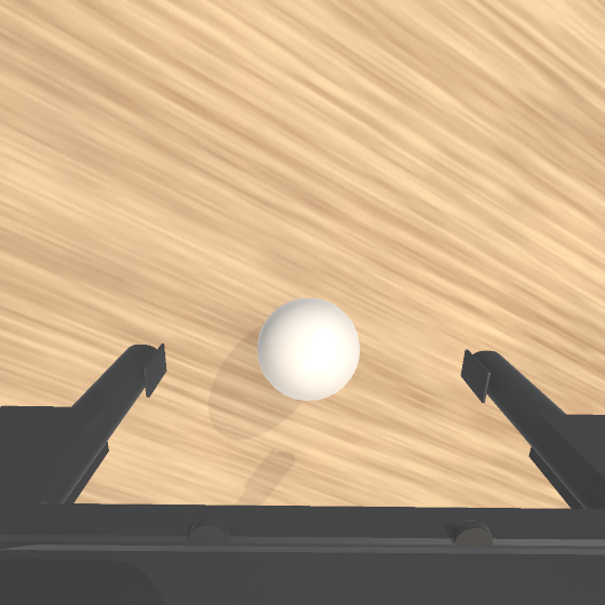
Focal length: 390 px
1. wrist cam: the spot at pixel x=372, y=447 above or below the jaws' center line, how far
I'd say 0.082 metres down.
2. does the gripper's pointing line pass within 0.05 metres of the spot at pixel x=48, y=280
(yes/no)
no
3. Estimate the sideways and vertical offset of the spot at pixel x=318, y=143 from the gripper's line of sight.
Slide 0.004 metres to the right and 0.067 metres up.
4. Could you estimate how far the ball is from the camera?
Depth: 0.145 metres.
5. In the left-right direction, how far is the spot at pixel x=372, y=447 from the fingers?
Approximately 0.033 metres to the right.
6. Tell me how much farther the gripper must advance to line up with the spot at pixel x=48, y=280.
Around 0.052 metres to go.
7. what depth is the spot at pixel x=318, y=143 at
Its depth is about 0.169 metres.
